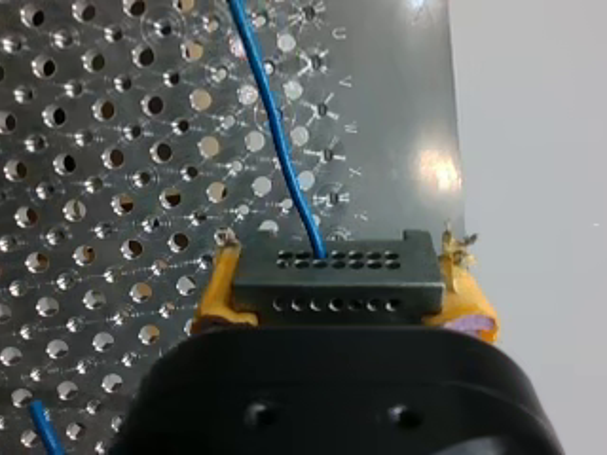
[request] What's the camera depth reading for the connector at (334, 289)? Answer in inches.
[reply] I'd say 4.5 inches.
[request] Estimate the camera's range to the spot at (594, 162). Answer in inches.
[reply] Close to 10.6 inches.
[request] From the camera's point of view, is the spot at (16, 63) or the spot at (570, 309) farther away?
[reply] the spot at (570, 309)
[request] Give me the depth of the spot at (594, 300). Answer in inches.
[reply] Depth: 11.1 inches.
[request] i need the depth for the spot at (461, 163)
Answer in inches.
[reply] Looks like 10.5 inches.
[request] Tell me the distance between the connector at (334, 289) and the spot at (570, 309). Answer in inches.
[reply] They're about 8.4 inches apart.
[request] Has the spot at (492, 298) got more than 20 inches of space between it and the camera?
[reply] No.
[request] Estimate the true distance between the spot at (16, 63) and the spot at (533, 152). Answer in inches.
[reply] 9.1 inches
